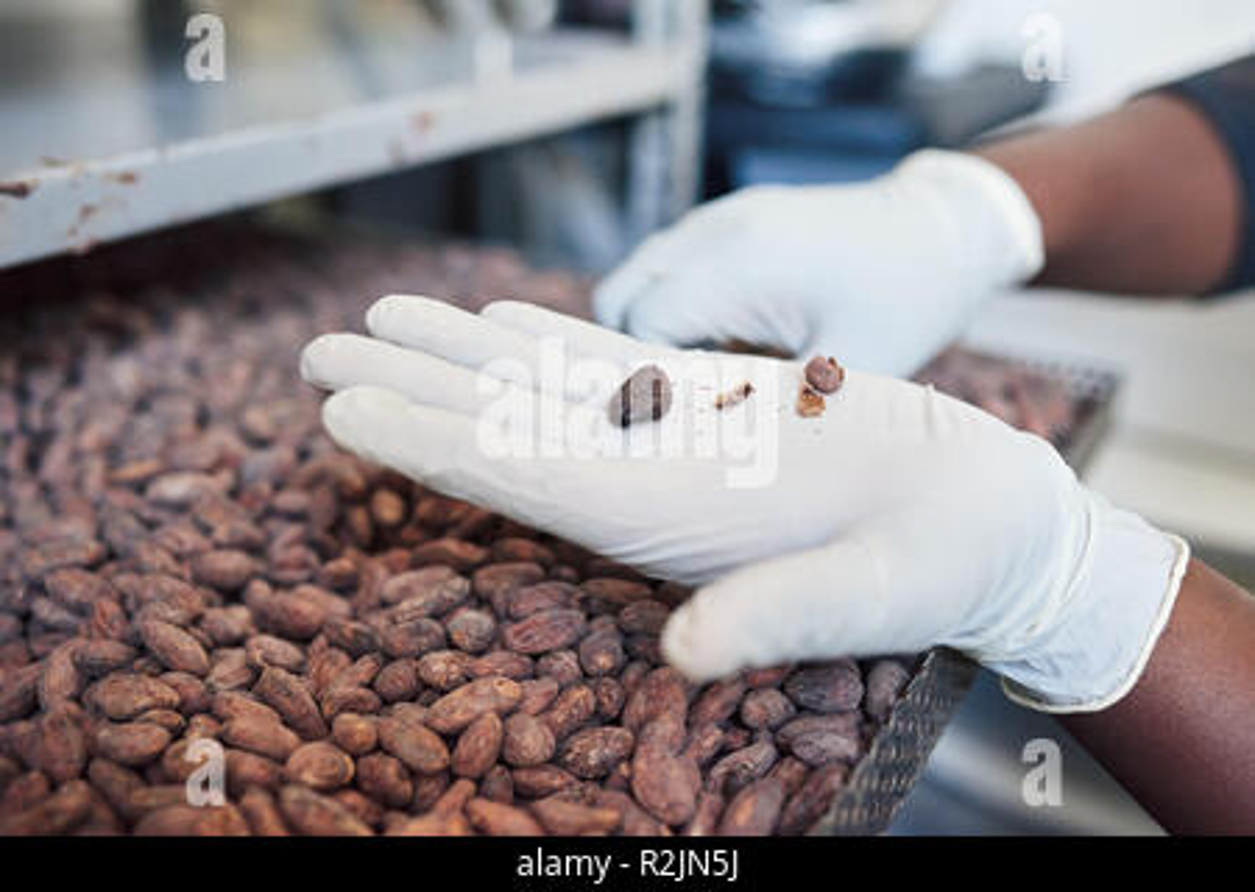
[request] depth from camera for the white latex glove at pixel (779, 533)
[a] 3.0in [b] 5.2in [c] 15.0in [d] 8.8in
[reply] [c] 15.0in
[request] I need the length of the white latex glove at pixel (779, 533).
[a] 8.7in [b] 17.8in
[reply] [a] 8.7in
